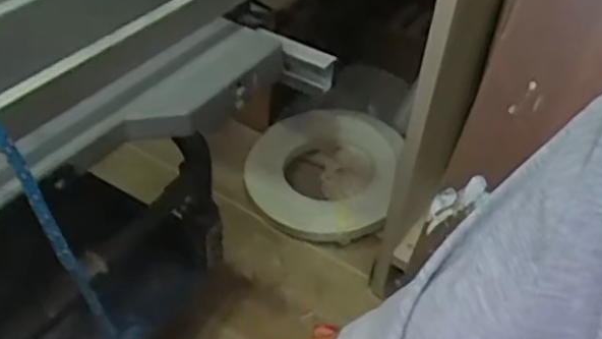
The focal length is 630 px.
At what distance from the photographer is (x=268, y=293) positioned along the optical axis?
91.6 centimetres

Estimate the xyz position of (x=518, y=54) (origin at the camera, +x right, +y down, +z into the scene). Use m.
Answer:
(0.191, -0.101, 0.563)

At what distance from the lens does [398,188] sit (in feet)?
2.630

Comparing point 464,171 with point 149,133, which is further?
point 464,171

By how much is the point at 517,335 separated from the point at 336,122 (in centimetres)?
90.9

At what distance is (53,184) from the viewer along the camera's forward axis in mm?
444

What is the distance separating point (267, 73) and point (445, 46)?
0.210 meters

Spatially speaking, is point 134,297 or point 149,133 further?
point 134,297

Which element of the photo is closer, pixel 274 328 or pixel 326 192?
pixel 274 328

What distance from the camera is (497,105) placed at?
59.4 centimetres

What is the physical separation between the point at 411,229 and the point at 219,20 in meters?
0.426

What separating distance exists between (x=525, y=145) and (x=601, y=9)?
5.25 inches

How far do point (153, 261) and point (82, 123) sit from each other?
25.3 centimetres

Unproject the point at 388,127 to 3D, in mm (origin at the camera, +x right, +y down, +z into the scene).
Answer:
(161, -76, 1160)

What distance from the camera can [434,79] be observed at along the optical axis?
71.7cm

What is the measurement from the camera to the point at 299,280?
0.947m

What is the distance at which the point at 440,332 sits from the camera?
0.306 metres

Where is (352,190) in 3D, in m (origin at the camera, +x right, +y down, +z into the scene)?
(0.087, 0.036, 1.074)

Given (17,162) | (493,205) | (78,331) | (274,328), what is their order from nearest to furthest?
(493,205)
(17,162)
(78,331)
(274,328)

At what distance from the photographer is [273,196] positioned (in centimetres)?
104.0

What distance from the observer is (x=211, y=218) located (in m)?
0.698

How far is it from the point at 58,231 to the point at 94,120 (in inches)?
3.76

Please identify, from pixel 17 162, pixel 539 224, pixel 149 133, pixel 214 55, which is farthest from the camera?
pixel 214 55
